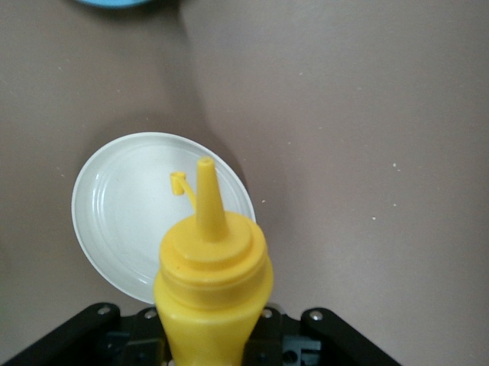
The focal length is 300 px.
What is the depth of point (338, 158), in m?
0.291
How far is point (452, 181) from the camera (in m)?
0.288
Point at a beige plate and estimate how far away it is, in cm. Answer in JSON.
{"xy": [123, 205], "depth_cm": 32.2}
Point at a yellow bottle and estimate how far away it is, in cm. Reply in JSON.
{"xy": [212, 262], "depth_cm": 9.6}
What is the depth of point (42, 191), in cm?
33.3
